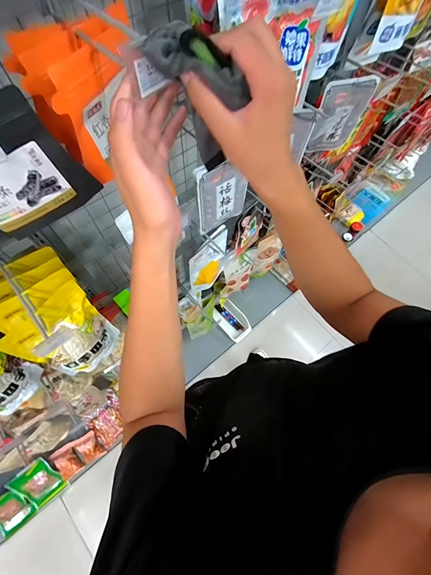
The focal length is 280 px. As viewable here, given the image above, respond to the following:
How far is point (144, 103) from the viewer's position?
26.9 cm

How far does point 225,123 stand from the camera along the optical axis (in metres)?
0.25

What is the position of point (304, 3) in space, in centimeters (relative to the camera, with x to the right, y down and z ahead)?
(12.4, -39.5, 39.0)

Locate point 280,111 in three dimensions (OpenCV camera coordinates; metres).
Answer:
(0.056, -0.152, 0.244)

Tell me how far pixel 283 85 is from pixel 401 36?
624 mm

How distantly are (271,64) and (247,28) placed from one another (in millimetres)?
32

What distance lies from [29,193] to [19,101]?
9.7 centimetres

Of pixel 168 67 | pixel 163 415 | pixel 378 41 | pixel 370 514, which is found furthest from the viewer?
pixel 378 41

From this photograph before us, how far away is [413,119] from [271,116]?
5.331 ft

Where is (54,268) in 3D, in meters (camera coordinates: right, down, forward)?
(-0.342, -0.041, 0.597)

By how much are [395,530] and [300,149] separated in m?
0.76

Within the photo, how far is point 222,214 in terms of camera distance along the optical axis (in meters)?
0.69

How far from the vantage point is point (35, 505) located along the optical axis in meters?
1.20

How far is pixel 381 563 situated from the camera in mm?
141

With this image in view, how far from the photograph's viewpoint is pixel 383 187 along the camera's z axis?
1.98m

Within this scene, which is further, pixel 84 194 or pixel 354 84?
pixel 354 84

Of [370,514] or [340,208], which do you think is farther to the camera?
[340,208]

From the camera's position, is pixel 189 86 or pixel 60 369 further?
pixel 60 369

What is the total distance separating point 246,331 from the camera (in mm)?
1565

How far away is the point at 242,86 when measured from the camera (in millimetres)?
241

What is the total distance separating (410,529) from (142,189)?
0.944 feet

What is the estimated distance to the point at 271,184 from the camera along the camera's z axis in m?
0.29

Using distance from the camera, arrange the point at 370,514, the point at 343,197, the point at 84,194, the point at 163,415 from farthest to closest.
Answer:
the point at 343,197
the point at 84,194
the point at 163,415
the point at 370,514
